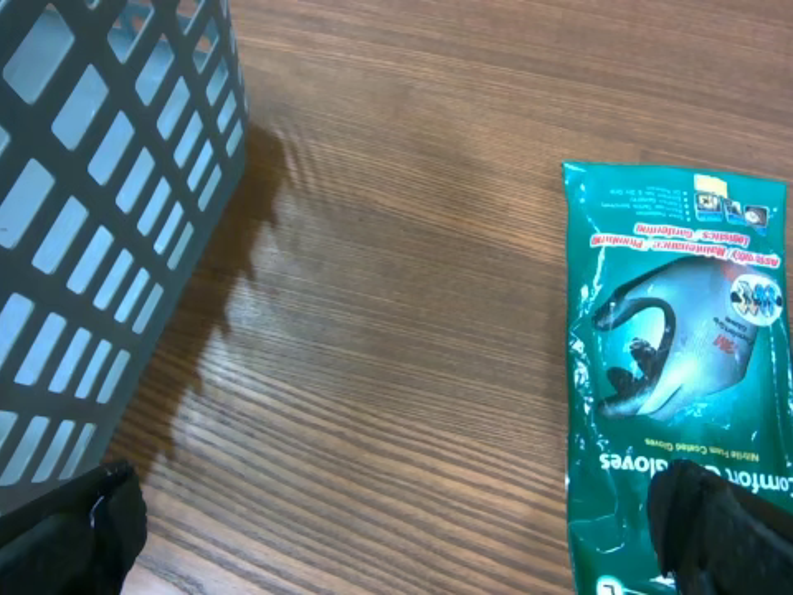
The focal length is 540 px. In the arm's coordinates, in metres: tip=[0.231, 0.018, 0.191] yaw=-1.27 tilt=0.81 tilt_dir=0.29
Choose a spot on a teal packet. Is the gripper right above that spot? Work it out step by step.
Teal packet: pixel (679, 352)
Where the gripper would land: (397, 494)
Error right in the image ≈ 0.158 m
Error up in the image ≈ 0.076 m
Image right, in the arm's axes = (cos(yaw), sin(yaw)) = (cos(-1.27), sin(-1.27)) = (0.296, -0.955)
Image up, in the arm's axes = (-sin(yaw), cos(yaw)) = (0.955, 0.296)
Move = error right × image right + error up × image up = 0.158 × (0.296, -0.955) + 0.076 × (0.955, 0.296) = (0.119, -0.128) m
Goal = tip + move = (0.231, 0.018) + (0.119, -0.128) = (0.350, -0.110) m
Length of the move = √(0.119² + (-0.128)²) = 0.175 m
Lined up (within 0.02 m)? 0.175 ≥ 0.02, so no
